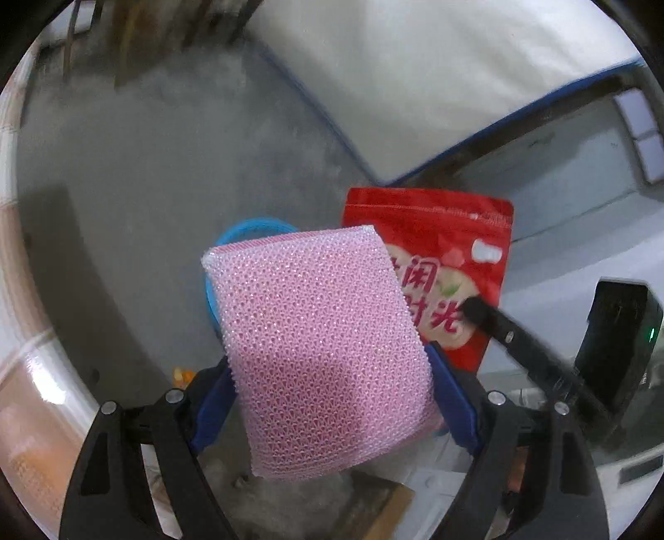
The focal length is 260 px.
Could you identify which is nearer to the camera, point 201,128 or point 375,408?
point 375,408

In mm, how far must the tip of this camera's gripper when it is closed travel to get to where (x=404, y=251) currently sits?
78

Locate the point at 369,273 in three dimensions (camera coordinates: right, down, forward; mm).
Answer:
(16, -2, 107)

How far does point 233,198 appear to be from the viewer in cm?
67.0

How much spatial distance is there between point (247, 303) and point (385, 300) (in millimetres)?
55

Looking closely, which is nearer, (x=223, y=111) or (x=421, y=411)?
(x=421, y=411)

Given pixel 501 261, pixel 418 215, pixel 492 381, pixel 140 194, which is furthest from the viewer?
pixel 492 381

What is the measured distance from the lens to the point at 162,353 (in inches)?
17.86

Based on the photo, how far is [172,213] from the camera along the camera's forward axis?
0.55 meters

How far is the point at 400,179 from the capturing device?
106.7 cm

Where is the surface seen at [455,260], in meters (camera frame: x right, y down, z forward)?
(0.076, -0.011, 0.145)

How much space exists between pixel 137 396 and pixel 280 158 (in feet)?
2.76

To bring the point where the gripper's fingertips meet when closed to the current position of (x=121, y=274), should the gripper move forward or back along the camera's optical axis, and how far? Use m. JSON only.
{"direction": "forward", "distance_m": 0.302}

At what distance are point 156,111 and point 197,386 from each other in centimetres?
91.5

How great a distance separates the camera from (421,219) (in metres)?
0.16

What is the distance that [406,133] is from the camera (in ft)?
3.02

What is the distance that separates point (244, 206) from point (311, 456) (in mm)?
712

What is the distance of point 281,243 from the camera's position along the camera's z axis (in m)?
0.11

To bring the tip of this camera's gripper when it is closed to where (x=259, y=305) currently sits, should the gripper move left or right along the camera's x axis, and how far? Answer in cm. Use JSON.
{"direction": "left", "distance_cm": 2.7}

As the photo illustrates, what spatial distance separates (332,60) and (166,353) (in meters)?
1.27

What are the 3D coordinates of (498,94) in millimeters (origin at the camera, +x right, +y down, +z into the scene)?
(632, -696, 620)

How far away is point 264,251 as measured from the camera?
0.346 feet

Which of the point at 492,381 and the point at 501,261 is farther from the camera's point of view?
the point at 492,381

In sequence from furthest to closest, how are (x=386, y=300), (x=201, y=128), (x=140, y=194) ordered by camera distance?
(x=201, y=128) → (x=140, y=194) → (x=386, y=300)

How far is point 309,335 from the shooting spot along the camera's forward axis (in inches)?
3.57

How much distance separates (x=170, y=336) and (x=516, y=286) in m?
1.85

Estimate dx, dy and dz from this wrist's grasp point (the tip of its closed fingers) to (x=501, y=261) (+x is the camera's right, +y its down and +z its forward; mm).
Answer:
(103, -45, 0)
